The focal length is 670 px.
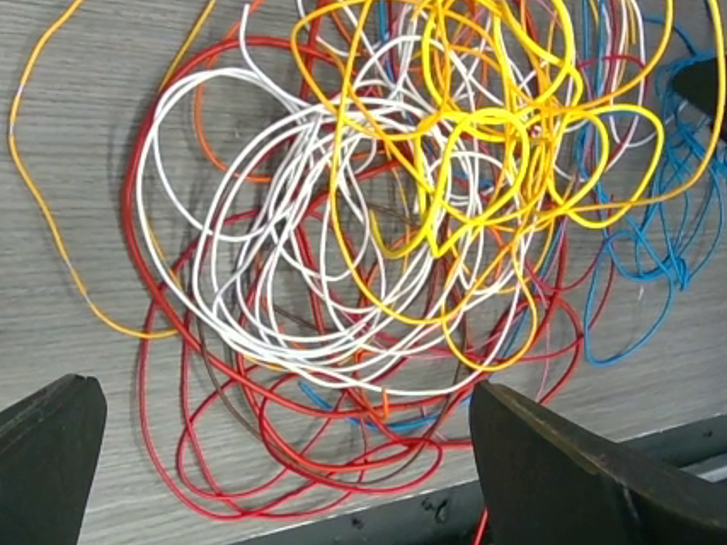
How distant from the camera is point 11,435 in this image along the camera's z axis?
3.87 inches

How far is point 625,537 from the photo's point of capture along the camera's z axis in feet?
0.268

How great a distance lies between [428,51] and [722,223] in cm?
29.5

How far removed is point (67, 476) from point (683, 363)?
442 millimetres

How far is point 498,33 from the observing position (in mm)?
310

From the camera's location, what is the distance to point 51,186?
0.732 ft

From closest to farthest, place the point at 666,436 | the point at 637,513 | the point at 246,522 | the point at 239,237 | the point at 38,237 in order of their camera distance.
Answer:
the point at 637,513 < the point at 38,237 < the point at 239,237 < the point at 246,522 < the point at 666,436

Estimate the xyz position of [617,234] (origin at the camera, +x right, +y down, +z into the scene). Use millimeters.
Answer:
(146, -22, 403)

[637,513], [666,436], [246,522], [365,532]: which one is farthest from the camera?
[666,436]

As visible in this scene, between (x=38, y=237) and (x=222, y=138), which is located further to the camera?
(x=222, y=138)

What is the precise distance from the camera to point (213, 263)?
25.0 cm

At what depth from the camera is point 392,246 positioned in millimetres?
308

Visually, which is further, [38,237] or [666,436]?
[666,436]

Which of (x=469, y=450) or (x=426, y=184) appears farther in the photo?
(x=469, y=450)

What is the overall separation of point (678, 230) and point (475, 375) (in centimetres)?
19.6

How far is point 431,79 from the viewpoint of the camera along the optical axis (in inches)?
11.43

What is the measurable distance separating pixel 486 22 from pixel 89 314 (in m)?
0.213

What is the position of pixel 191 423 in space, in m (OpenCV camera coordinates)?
(-0.069, 0.061, 0.262)

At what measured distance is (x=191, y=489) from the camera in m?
0.263

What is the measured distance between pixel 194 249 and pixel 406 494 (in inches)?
7.03

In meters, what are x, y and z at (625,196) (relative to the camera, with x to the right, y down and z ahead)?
(0.151, -0.043, 0.407)

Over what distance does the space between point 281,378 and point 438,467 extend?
111mm

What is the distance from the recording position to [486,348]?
13.82 inches
